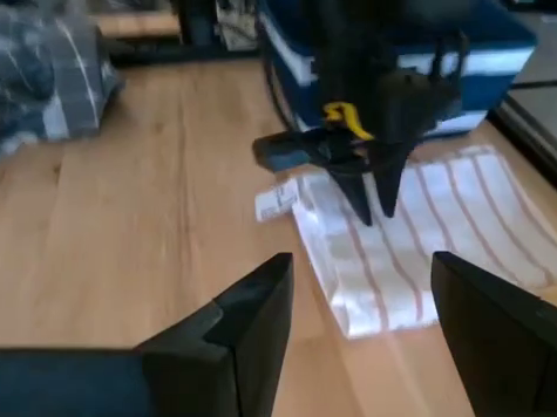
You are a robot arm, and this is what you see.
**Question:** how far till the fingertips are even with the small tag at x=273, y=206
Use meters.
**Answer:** It's 0.269 m.

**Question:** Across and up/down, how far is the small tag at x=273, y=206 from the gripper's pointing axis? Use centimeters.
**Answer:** The alignment correction needed for the small tag at x=273, y=206 in the gripper's own frame is 6.7 cm to the left and 7.7 cm down.

